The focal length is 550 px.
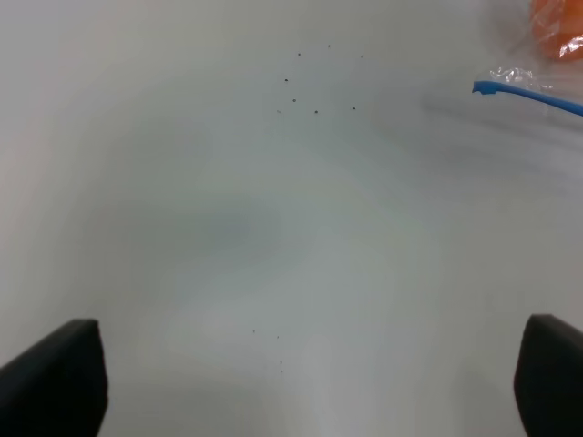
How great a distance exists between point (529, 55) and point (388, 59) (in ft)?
0.427

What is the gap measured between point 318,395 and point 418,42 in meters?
0.363

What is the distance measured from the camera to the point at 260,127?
1.563 feet

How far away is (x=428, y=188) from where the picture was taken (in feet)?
1.397

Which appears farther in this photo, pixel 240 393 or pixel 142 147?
pixel 142 147

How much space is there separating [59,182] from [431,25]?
14.96 inches

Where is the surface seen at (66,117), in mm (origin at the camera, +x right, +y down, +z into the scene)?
(-198, -86, 493)

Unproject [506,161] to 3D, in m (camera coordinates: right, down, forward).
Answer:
(0.170, -0.042, 0.440)

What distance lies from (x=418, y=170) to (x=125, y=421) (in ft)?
0.902

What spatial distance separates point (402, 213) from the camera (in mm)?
412

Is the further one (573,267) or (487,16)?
(487,16)

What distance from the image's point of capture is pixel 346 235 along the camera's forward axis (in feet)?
1.317

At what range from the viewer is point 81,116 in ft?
1.617

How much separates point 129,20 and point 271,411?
438 mm

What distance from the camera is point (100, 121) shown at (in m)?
0.489

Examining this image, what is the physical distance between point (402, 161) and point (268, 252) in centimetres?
13.6

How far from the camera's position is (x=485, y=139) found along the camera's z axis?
45.5cm

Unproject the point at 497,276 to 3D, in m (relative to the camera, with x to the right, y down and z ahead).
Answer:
(0.139, 0.041, 0.375)

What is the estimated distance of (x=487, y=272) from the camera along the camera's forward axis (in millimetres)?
377

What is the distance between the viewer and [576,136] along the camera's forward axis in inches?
17.87

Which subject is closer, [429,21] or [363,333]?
[363,333]
